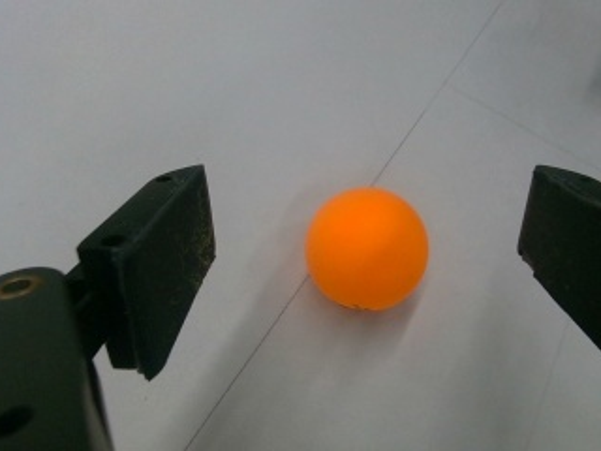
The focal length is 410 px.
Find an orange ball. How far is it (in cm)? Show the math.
Position in the image: (367, 248)
Edges: (306, 243), (427, 254)
Apparent span = √((427 − 306)² + (254 − 243)²) = 121 px
True span ≈ 3.7 cm
Depth = focal length × true span / apparent span = 410 × 3.7 / 121 = 12.5 cm
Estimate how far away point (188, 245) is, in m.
0.09
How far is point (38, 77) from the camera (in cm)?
16.8
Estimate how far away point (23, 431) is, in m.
0.04
